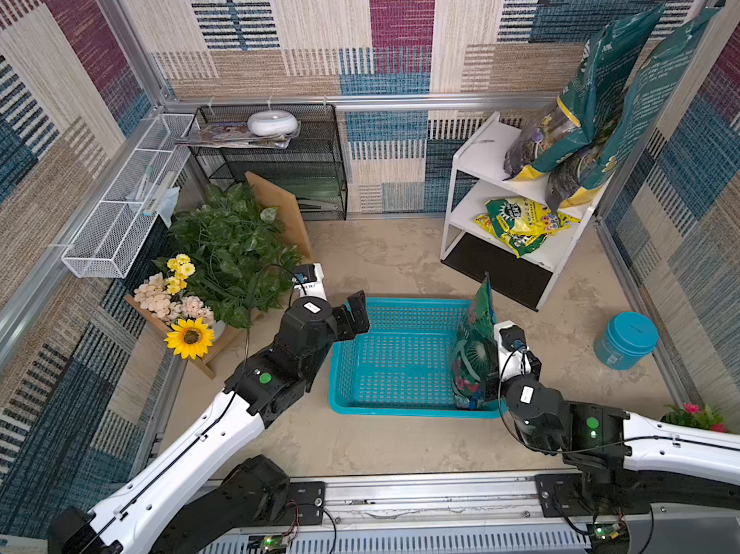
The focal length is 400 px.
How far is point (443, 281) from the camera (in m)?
1.073
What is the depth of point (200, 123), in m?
0.936
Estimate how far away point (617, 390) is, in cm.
89.9
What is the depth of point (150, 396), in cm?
90.2
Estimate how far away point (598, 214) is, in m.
1.252
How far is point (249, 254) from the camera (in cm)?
83.9
